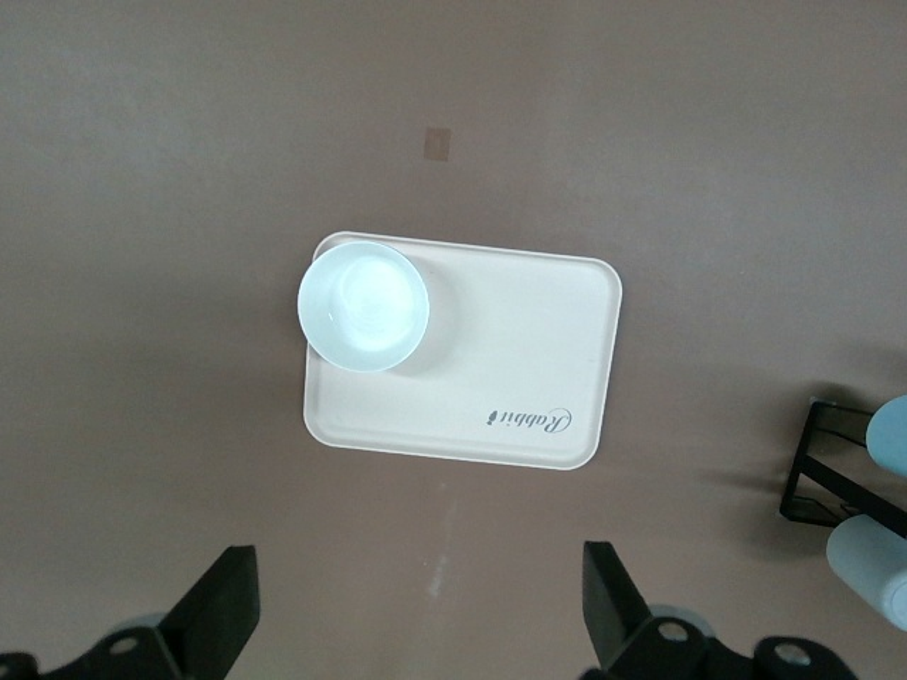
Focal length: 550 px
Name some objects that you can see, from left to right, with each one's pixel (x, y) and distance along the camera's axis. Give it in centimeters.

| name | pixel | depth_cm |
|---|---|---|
| white bowl | [363, 306] | 54.1 |
| white rectangular tray | [512, 363] | 56.3 |
| black metal rack | [849, 425] | 57.1 |

